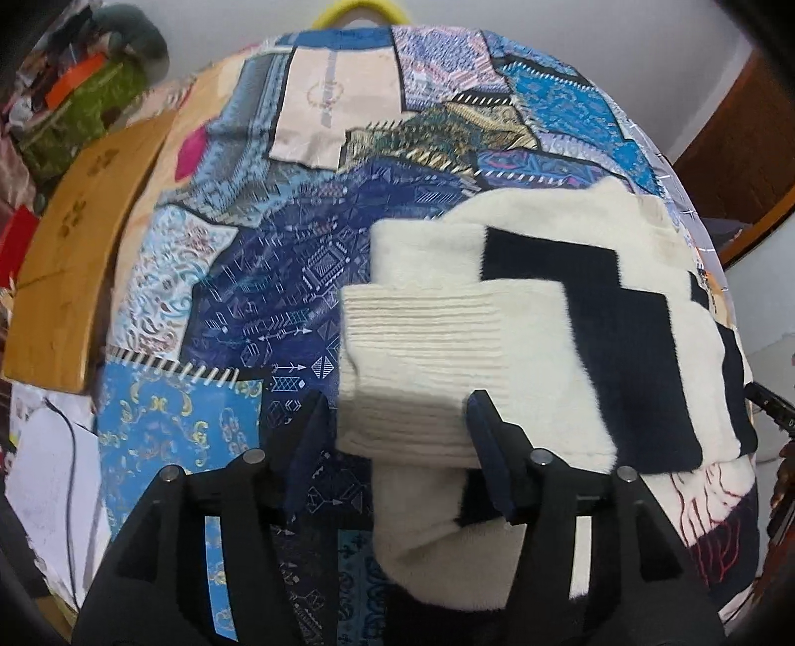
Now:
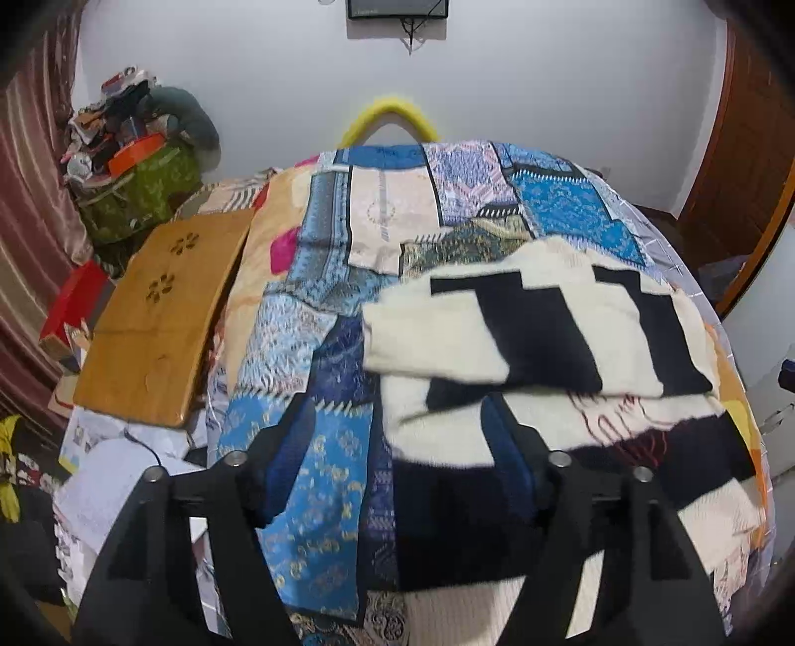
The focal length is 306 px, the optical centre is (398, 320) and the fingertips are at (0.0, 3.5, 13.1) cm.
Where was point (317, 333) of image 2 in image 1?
[202, 258]
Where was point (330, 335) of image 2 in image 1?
[220, 259]
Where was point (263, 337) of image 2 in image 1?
[136, 272]
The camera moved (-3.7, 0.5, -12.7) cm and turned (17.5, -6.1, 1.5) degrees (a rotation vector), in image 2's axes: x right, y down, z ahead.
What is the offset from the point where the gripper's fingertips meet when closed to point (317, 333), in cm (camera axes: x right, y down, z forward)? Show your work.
Same point in image 1: (202, 258)
Lens distortion: too large to triangulate
Depth ≈ 34.7 cm
Right of the camera ≈ -9.4 cm
Down from the camera ≈ 1.5 cm
Offset = (right, down, depth) − fingertips = (-9.4, 1.5, 34.7) − (0.0, 3.5, 13.1) = (-9.4, -2.0, 21.6) cm
Between the fingers? no
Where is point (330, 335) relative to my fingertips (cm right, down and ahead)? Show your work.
Same point in image 1: (220, 259)
Lens distortion: too large to triangulate
Depth ≈ 34.4 cm
Right of the camera ≈ -7.8 cm
Down from the camera ≈ 1.7 cm
Offset = (right, down, depth) − fingertips = (-7.8, 1.7, 34.4) − (0.0, 3.5, 13.1) = (-7.8, -1.8, 21.3) cm
Between the fingers? no
